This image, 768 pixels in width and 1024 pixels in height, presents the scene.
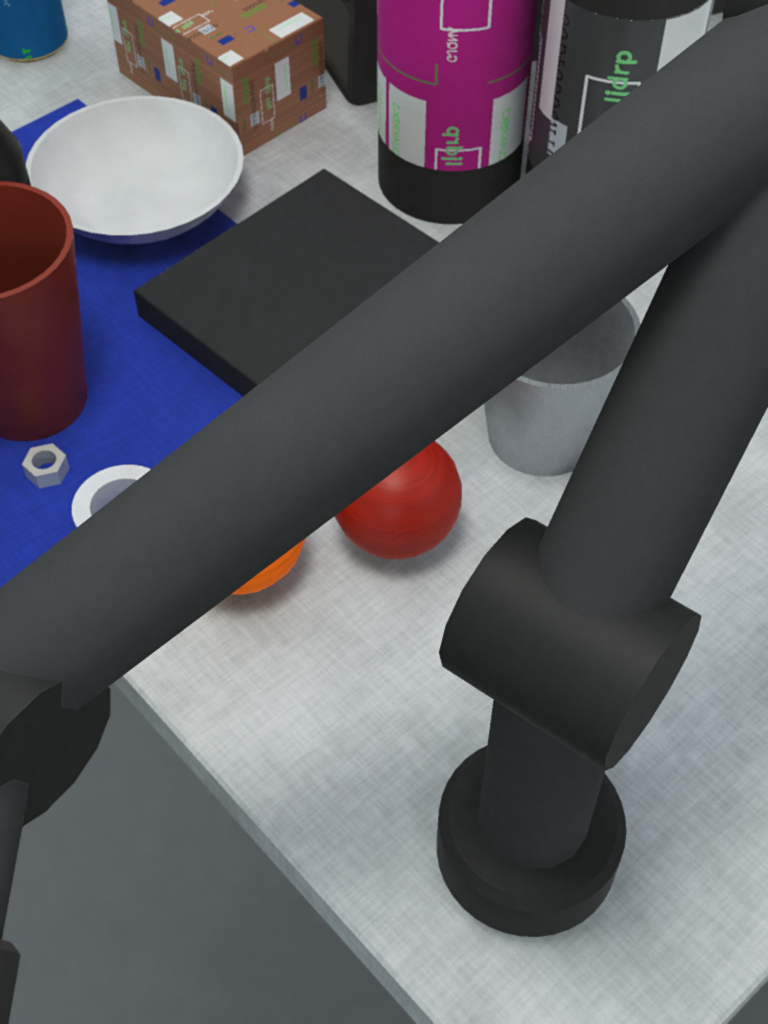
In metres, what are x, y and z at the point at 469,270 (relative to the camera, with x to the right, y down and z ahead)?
(0.023, -0.065, 0.364)

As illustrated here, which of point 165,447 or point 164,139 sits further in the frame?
point 164,139

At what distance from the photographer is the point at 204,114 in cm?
82.7

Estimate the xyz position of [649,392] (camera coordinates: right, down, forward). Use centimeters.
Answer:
(7.6, -3.4, 38.9)

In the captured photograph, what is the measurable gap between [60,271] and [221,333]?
0.116 metres

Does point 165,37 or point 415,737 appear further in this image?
point 165,37

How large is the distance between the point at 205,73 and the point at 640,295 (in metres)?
0.297

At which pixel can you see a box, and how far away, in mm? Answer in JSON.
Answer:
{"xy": [227, 59], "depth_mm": 801}

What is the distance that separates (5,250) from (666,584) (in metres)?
0.421

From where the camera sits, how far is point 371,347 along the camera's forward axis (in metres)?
0.370

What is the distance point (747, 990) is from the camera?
0.538 m

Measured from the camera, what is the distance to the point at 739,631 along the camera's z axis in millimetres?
639

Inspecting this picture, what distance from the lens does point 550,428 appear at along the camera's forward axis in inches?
25.79

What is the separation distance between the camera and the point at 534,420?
2.137ft

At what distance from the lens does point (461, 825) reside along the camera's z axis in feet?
1.779

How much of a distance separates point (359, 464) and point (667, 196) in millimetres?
110

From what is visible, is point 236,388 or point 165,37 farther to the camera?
point 165,37

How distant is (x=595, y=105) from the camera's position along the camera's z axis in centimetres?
71.6
